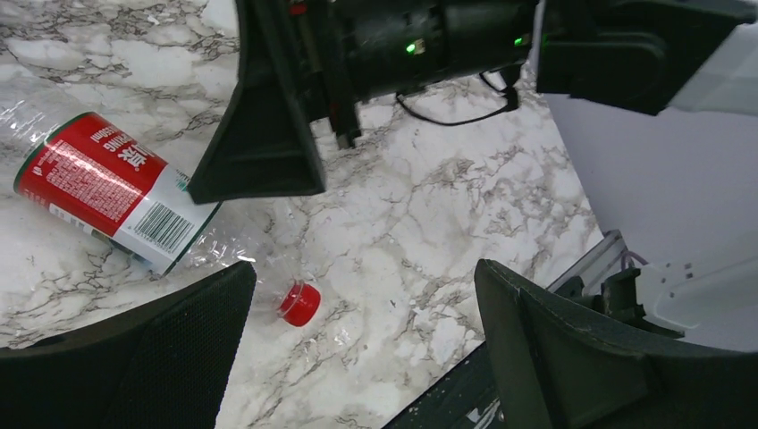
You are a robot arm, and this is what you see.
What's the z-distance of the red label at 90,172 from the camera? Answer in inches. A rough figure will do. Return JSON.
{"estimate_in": 8}
